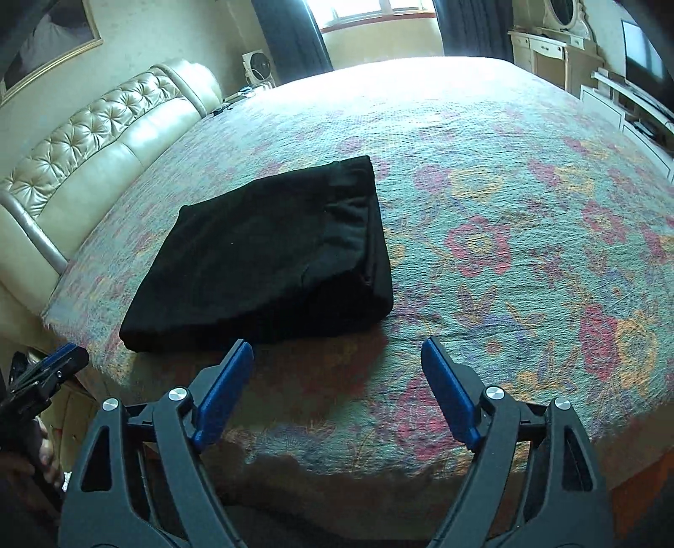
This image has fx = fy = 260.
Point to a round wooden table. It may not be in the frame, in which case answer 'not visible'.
not visible
distance from camera to point (x=418, y=181)?
325 millimetres
From where this photo was taken, how far away is the bed at (x=527, y=211)? It may not be in the frame, in which case answer 'not visible'.
242 millimetres
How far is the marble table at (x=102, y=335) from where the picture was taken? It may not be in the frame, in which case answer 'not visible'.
not visible
